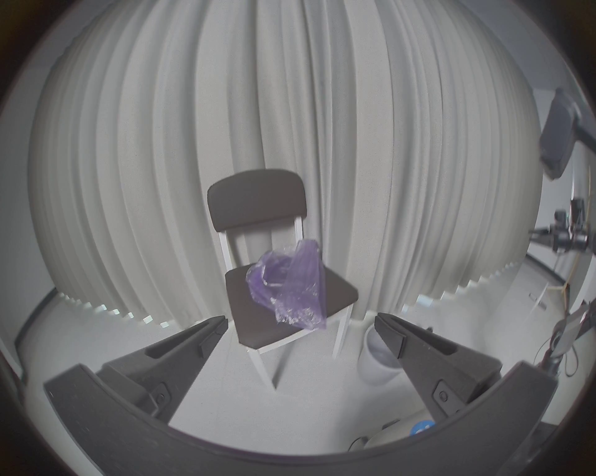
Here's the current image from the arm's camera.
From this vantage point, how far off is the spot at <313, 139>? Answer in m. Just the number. 0.551
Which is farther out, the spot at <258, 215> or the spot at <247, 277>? spot at <258, 215>
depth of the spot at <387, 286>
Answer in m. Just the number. 0.754
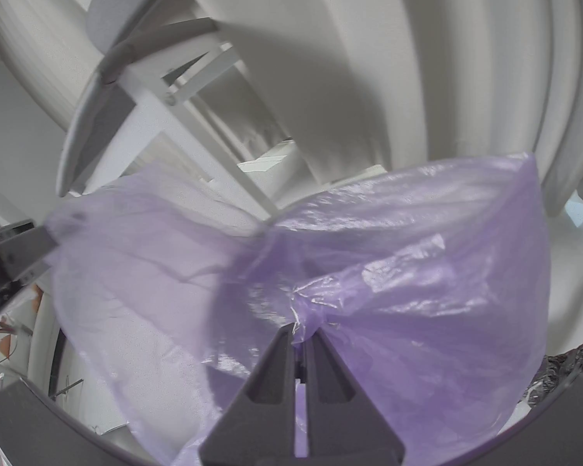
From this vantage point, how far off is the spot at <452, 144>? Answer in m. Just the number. 0.257
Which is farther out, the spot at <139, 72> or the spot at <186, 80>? spot at <186, 80>
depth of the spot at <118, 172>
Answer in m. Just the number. 0.221
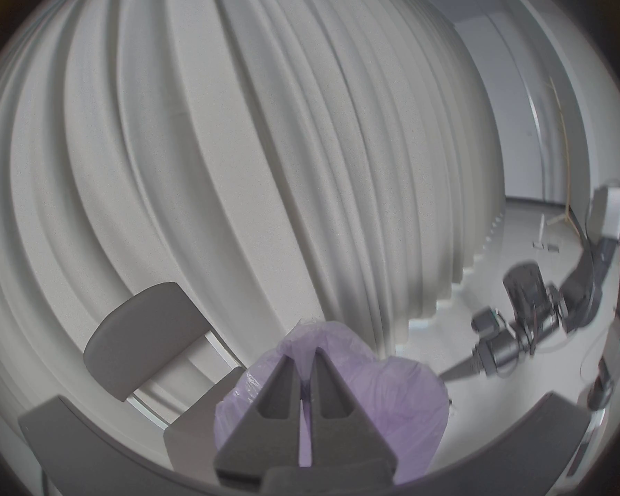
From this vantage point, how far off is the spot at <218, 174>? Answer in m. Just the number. 0.357
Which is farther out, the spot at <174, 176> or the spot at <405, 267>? spot at <405, 267>
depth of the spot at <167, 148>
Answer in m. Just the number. 0.267
